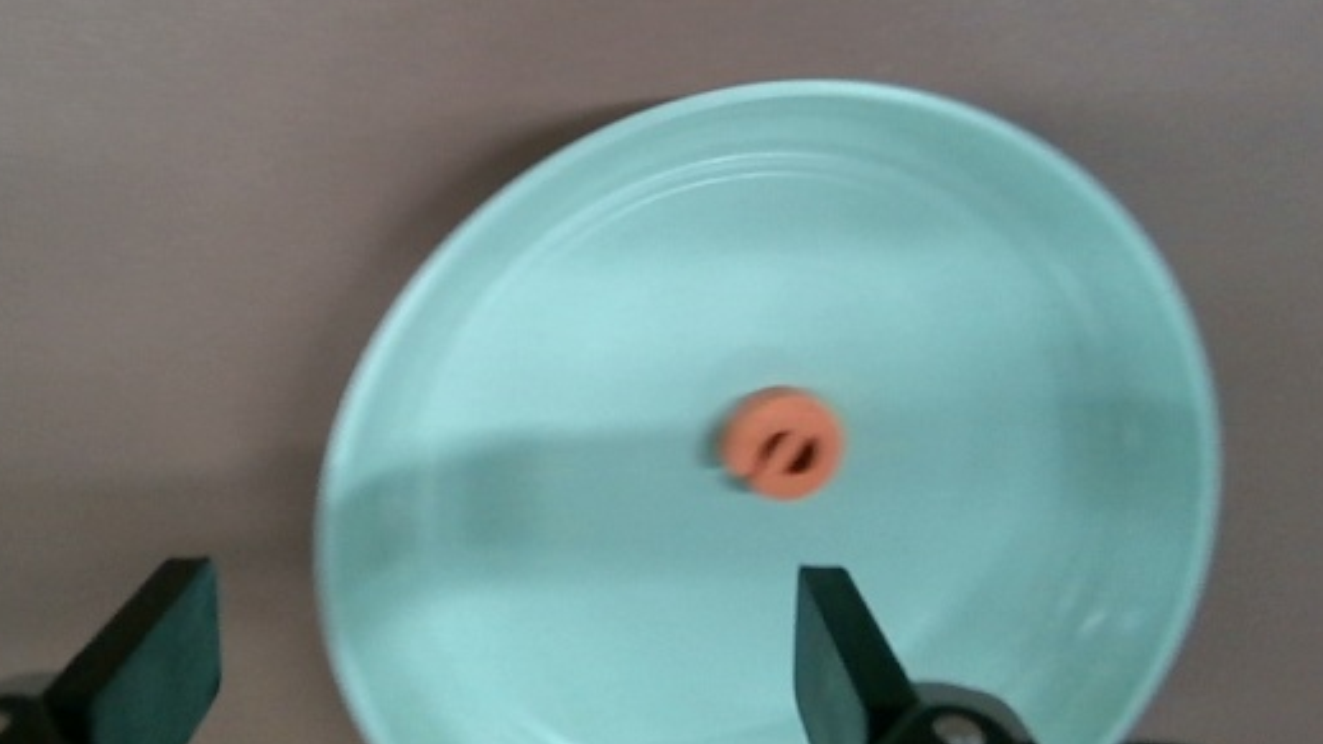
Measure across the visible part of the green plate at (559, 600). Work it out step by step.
Real size ≈ 19.4 cm
Edges: (321, 548), (1204, 366)
Size in pixels = √((1204 - 321)² + (548 - 366)²) = 902 px
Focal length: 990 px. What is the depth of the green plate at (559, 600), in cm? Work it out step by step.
Distance = focal length · real size / size in pixels = 990 · 19.4 / 902 = 21.3 cm
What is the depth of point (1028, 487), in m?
0.237
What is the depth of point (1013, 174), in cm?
20.9
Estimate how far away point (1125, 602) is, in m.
0.232
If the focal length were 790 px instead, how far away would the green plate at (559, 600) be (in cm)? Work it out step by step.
Distance = focal length · real size / size in pixels = 790 · 19.4 / 902 = 17.0 cm
